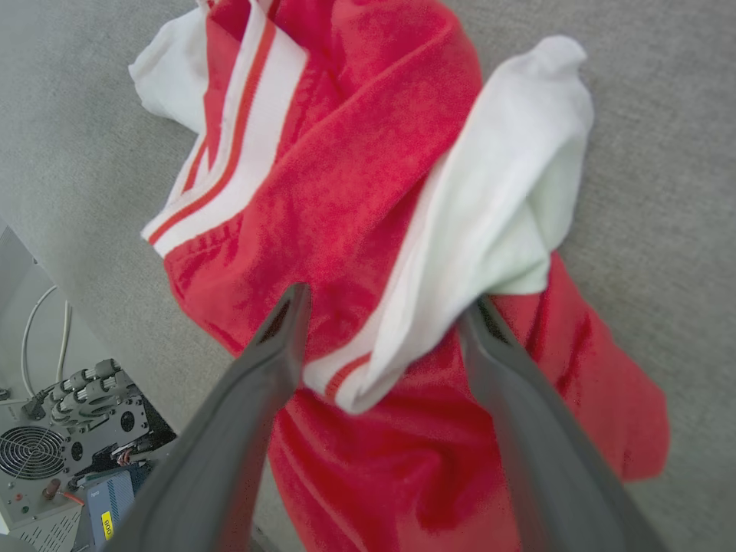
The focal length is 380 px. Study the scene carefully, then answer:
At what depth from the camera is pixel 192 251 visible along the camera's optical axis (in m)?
0.119

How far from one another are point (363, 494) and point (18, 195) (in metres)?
0.345

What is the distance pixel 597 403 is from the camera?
0.326 ft

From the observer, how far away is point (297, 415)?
132 millimetres

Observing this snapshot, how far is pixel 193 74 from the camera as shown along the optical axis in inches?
7.36

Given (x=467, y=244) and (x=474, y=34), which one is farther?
(x=474, y=34)

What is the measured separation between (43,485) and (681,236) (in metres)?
0.887

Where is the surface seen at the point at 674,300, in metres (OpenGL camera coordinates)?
(0.098, -0.008, -0.116)

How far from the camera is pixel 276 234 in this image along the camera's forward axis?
0.106 meters

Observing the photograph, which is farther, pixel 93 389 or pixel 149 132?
pixel 93 389

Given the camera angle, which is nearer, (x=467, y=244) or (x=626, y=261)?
(x=467, y=244)

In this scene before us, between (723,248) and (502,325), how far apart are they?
0.285 feet

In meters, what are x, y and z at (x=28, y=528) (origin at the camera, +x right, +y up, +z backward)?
(-0.524, -0.390, -0.559)

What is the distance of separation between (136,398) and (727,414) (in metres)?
0.549

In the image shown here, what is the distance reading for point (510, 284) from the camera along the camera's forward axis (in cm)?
9.3

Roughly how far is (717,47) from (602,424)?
134 millimetres

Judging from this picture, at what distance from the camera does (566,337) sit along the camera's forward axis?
100 millimetres

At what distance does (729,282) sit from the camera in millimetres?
111

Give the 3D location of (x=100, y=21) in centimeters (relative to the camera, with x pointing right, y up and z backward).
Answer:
(-19.0, 18.1, -25.8)

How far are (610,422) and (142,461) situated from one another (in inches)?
22.72

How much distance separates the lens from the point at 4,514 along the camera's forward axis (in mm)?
548

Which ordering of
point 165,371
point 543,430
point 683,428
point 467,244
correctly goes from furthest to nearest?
point 165,371, point 683,428, point 467,244, point 543,430

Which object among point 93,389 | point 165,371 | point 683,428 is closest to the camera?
point 683,428
